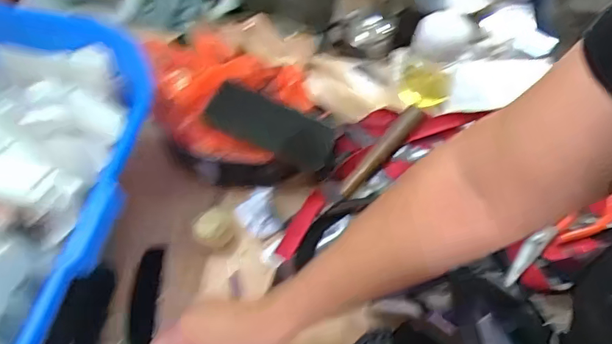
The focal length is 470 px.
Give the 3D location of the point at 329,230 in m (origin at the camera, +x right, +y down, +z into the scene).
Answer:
(0.028, 0.069, 0.556)

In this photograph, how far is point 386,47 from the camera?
102.3 centimetres

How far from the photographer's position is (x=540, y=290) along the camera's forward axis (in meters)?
0.505

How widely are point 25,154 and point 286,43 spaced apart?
0.379 metres

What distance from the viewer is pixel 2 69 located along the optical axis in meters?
0.564

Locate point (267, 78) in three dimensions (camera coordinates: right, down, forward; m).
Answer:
(-0.050, -0.120, 0.599)

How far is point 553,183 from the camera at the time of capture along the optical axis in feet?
0.993

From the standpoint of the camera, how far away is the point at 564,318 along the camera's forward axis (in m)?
0.500

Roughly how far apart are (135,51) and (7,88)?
161mm

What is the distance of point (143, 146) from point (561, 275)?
20.09 inches

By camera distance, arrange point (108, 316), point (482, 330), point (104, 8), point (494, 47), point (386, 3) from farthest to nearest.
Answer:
point (104, 8) > point (386, 3) > point (494, 47) > point (108, 316) > point (482, 330)

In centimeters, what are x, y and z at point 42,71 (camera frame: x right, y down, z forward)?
(-32.5, -12.4, 57.7)

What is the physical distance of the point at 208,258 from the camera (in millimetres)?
575

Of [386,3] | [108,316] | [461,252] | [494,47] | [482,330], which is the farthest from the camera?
[386,3]

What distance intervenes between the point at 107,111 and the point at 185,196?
0.147 meters

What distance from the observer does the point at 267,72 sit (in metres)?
0.600

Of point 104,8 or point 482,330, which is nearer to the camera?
point 482,330

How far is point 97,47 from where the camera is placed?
0.570 m

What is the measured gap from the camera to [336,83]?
64.3cm

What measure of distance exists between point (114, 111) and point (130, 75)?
0.047 m

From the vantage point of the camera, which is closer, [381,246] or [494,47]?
[381,246]

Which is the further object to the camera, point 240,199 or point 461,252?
point 240,199

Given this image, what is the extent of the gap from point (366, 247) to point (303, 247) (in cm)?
17.8
